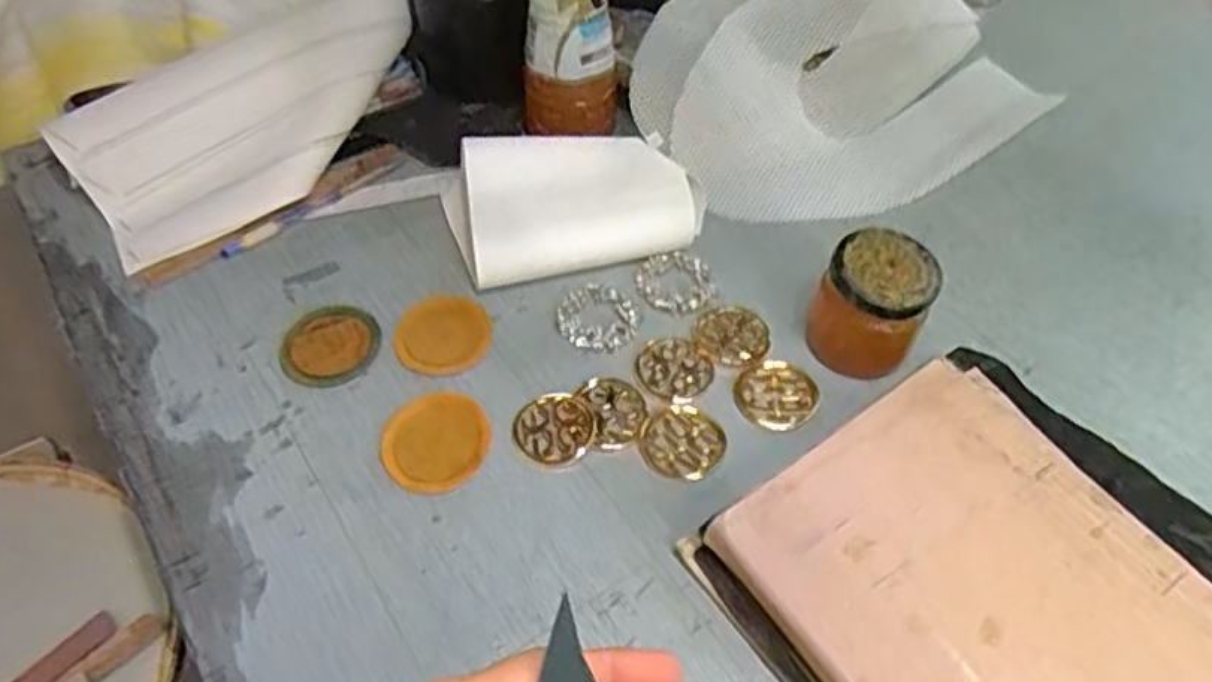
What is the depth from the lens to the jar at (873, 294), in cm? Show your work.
Edge pixels: (906, 233), (835, 373)
True size across the line of sight ≈ 8.8 cm
Size in the image = √((906 − 835)² + (373 − 233)²) = 157 px
Focal length ≈ 860 px
Distance from the camera = focal length × true size ÷ size in the image = 860 × 8.8 ÷ 157 = 48.2 cm
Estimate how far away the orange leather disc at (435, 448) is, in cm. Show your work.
Edge pixels: (378, 443), (491, 443)
True size across the line of sight ≈ 6.2 cm
Size in the image = 491 − 378 = 113 px
Distance from the camera = focal length × true size ÷ size in the image = 860 × 6.2 ÷ 113 = 47.2 cm
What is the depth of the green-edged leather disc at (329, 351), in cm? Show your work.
Edge pixels: (280, 343), (380, 343)
True size across the line of sight ≈ 6.1 cm
Size in the image = 380 − 280 = 100 px
Distance from the camera = focal length × true size ÷ size in the image = 860 × 6.1 ÷ 100 = 52.5 cm
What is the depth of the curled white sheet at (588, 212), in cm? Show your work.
Edge pixels: (447, 220), (687, 172)
True size across the line of sight ≈ 16.2 cm
Size in the image = √((687 − 447)² + (220 − 172)²) = 245 px
Distance from the camera = focal length × true size ÷ size in the image = 860 × 16.2 ÷ 245 = 56.9 cm
